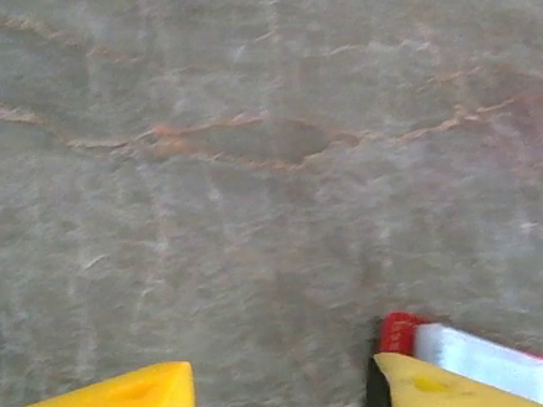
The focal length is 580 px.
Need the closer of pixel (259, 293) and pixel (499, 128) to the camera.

pixel (259, 293)

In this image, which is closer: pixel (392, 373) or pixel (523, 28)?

pixel (392, 373)

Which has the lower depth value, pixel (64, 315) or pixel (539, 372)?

pixel (64, 315)

